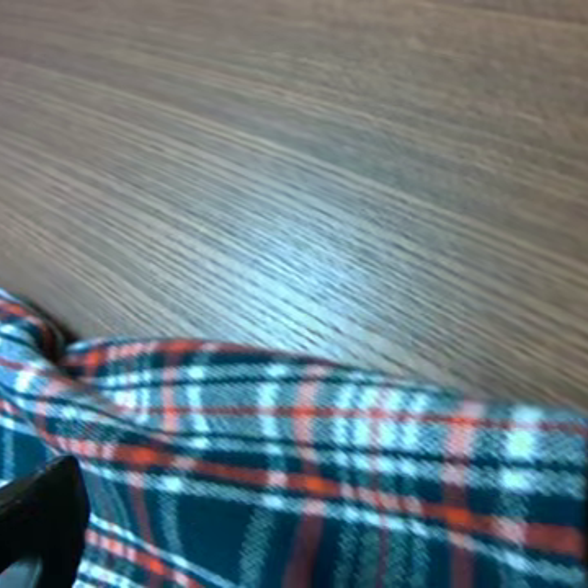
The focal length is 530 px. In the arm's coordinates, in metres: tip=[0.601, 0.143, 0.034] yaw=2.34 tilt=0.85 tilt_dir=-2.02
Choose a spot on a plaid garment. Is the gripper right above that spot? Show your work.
Plaid garment: pixel (291, 471)
Going straight down, the gripper lands at: (395, 487)
Gap right in the picture ≈ -0.028 m
Gap up in the picture ≈ 0.004 m
Picture right, in the arm's axes = (cos(yaw), sin(yaw)) = (cos(2.34), sin(2.34)) = (-0.696, 0.718)
Picture up, in the arm's axes = (-sin(yaw), cos(yaw)) = (-0.718, -0.696)
Move = gap right * picture right + gap up * picture up = -0.028 * (-0.696, 0.718) + 0.004 * (-0.718, -0.696) = (0.017, -0.023) m
Goal = tip + move = (0.601, 0.143) + (0.017, -0.023) = (0.618, 0.120) m
Length of the move = sqrt(0.017^2 + (-0.023)^2) = 0.029 m
Lined up (within 0.02 m)? 0.029 >= 0.02, so no
